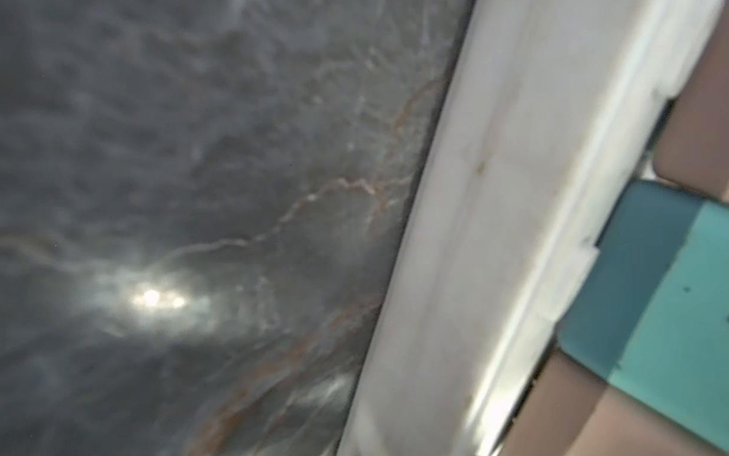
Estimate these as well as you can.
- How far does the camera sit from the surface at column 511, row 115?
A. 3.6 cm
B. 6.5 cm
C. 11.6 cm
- B. 6.5 cm
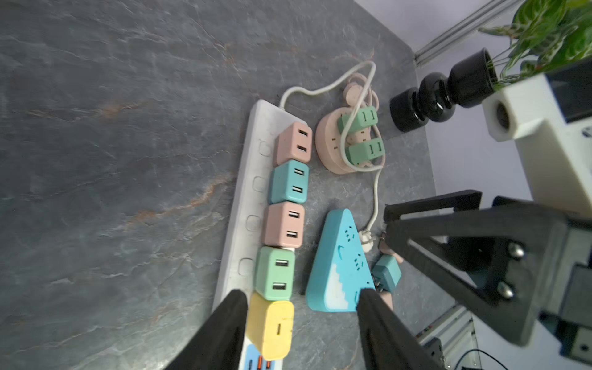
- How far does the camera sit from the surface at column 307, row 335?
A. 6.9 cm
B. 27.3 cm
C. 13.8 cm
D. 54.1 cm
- B. 27.3 cm
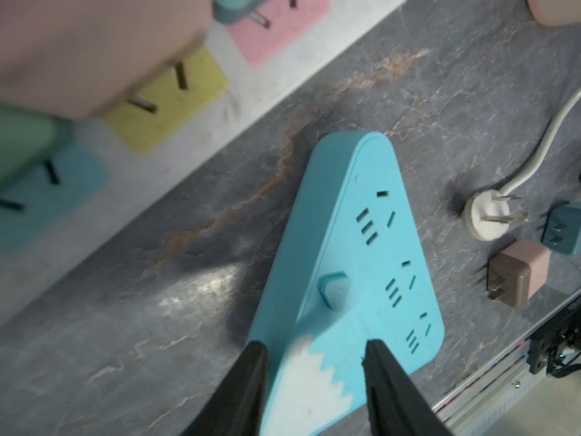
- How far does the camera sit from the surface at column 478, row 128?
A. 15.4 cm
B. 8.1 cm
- A. 15.4 cm
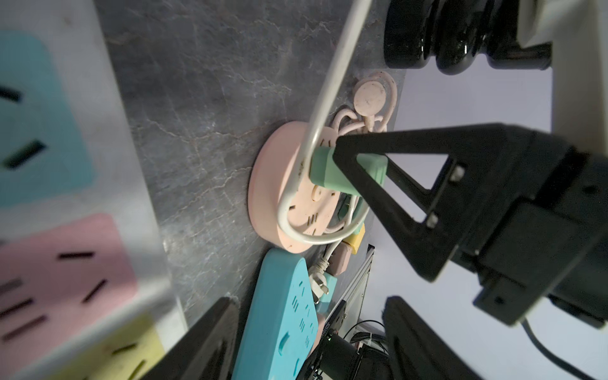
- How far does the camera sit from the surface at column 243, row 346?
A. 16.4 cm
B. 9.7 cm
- A. 16.4 cm
